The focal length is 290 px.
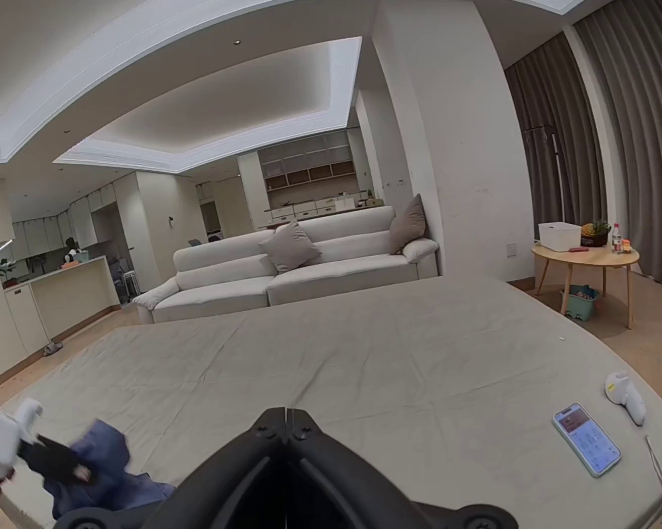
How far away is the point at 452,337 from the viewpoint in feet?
2.354

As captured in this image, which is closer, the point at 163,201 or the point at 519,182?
the point at 519,182

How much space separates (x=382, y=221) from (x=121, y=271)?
509.9 cm

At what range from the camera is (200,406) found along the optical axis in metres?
0.568

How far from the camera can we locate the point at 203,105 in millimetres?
3429

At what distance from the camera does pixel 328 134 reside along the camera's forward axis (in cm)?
563.5

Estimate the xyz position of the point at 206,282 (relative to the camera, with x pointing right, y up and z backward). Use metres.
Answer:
(-1.249, -0.172, -2.705)

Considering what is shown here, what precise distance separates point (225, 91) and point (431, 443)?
13.478 feet

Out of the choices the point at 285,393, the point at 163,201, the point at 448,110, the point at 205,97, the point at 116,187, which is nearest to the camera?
the point at 285,393

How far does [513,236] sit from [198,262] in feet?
9.508

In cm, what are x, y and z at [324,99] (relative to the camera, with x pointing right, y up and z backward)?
(-1.8, 285.2, -450.7)

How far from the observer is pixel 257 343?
34.86 inches

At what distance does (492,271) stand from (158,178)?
6.045 m

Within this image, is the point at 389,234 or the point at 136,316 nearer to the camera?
the point at 389,234

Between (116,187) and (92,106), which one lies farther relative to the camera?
(116,187)

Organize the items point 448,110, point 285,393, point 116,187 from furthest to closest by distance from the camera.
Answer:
point 116,187 > point 448,110 > point 285,393

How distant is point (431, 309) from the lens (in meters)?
0.919

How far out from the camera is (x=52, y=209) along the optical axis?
162.65 inches

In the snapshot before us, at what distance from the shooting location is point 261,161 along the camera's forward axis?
19.126 feet

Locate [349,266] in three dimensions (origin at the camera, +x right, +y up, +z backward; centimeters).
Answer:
(14.8, -1.5, -226.3)

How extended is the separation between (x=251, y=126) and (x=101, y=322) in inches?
171.00

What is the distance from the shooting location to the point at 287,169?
586.3 cm

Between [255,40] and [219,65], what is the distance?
1.508ft
